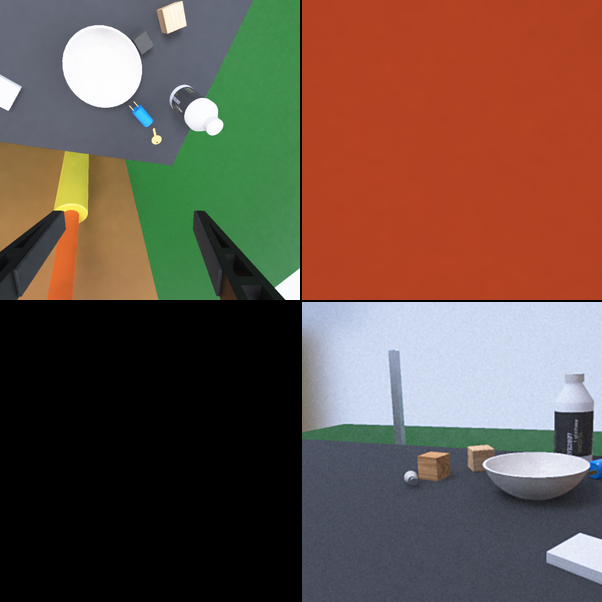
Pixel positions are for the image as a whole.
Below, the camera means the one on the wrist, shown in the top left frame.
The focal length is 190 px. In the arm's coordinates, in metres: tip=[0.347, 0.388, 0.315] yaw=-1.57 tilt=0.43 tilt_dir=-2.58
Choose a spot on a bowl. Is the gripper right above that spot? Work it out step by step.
Bowl: at (102, 66)
Going straight down, the gripper lands at: (101, 74)
Offset right in the image ≈ 0.003 m
Offset up in the image ≈ 0.014 m
Image right, in the arm's axes = (cos(yaw), sin(yaw)) = (cos(-1.57), sin(-1.57)) = (0.001, -1.000)
Image up, in the arm's axes = (-sin(yaw), cos(yaw)) = (1.000, 0.001)
Move = offset right × image right + offset up × image up = 0.003 × (0.001, -1.000) + 0.014 × (1.000, 0.001) = (0.014, -0.003) m
New position = tip + move = (0.347, 0.388) + (0.014, -0.003) = (0.361, 0.385) m
Length of the move = √(0.014² + (-0.003)²) = 0.014 m
Lined up (within 0.02 m)? 0.014 < 0.02, so yes
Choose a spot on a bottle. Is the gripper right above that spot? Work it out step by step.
Bottle: at (195, 110)
Going straight down, the gripper lands at: (101, 74)
Offset right in the image ≈ 0.153 m
Offset up in the image ≈ -0.044 m
Image right, in the arm's axes = (cos(yaw), sin(yaw)) = (cos(-1.57), sin(-1.57)) = (0.001, -1.000)
Image up, in the arm's axes = (-sin(yaw), cos(yaw)) = (1.000, 0.001)
Move = offset right × image right + offset up × image up = 0.153 × (0.001, -1.000) + (-0.044) × (1.000, 0.001) = (-0.044, -0.153) m
New position = tip + move = (0.347, 0.388) + (-0.044, -0.153) = (0.303, 0.235) m
Length of the move = √((-0.044)² + (-0.153)²) = 0.159 m
Lined up (within 0.02 m)? 0.159 ≥ 0.02, so no
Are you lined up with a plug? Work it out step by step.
Plug: at (142, 115)
Going straight down, the gripper lands at: (101, 74)
Offset right in the image ≈ 0.074 m
Offset up in the image ≈ -0.082 m
Image right, in the arm's axes = (cos(yaw), sin(yaw)) = (cos(-1.57), sin(-1.57)) = (0.001, -1.000)
Image up, in the arm's axes = (-sin(yaw), cos(yaw)) = (1.000, 0.001)
Move = offset right × image right + offset up × image up = 0.074 × (0.001, -1.000) + (-0.082) × (1.000, 0.001) = (-0.082, -0.074) m
New position = tip + move = (0.347, 0.388) + (-0.082, -0.074) = (0.265, 0.314) m
Length of the move = √((-0.082)² + (-0.074)²) = 0.110 m
Lined up (within 0.02 m)? 0.110 ≥ 0.02, so no
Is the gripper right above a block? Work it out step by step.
Block: at (142, 41)
Going straight down, the gripper lands at: (101, 74)
Offset right in the image ≈ 0.075 m
Offset up in the image ≈ 0.055 m
Image right, in the arm's axes = (cos(yaw), sin(yaw)) = (cos(-1.57), sin(-1.57)) = (0.001, -1.000)
Image up, in the arm's axes = (-sin(yaw), cos(yaw)) = (1.000, 0.001)
Move = offset right × image right + offset up × image up = 0.075 × (0.001, -1.000) + 0.055 × (1.000, 0.001) = (0.055, -0.075) m
New position = tip + move = (0.347, 0.388) + (0.055, -0.075) = (0.402, 0.313) m
Length of the move = √(0.055² + (-0.075)²) = 0.093 m
Lined up (within 0.02 m)? 0.093 ≥ 0.02, so no
